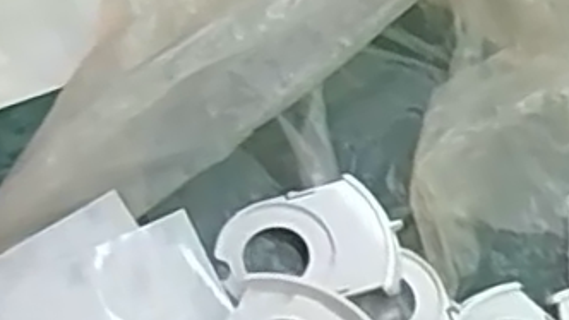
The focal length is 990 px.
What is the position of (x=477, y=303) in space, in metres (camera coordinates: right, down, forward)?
(0.082, 0.061, 0.440)

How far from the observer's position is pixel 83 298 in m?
0.41

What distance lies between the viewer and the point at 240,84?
18.47 inches

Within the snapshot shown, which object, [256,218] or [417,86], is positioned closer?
[256,218]

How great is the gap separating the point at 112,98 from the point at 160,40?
0.123 ft

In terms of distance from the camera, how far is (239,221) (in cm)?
45.4

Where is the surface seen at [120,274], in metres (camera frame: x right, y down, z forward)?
(-0.070, 0.049, 0.421)

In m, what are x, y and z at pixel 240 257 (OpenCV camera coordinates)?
(-0.020, 0.043, 0.447)

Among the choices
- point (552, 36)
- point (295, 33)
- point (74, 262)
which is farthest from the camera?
point (552, 36)

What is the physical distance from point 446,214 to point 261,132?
9.4 cm

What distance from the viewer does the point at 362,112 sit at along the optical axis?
19.89 inches

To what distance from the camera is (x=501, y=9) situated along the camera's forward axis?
53.4 centimetres

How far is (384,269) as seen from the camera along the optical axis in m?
0.44

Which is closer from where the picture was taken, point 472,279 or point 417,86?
point 472,279

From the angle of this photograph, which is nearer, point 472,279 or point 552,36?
point 472,279

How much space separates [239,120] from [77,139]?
7.6 centimetres

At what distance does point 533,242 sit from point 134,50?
0.671 feet

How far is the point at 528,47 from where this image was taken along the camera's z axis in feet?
1.73

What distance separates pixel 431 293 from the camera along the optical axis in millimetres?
436

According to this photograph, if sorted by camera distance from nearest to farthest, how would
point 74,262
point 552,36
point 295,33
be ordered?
1. point 74,262
2. point 295,33
3. point 552,36

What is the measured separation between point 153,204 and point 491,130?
0.541 feet

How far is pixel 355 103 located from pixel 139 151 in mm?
125

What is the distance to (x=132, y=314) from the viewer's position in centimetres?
41.3
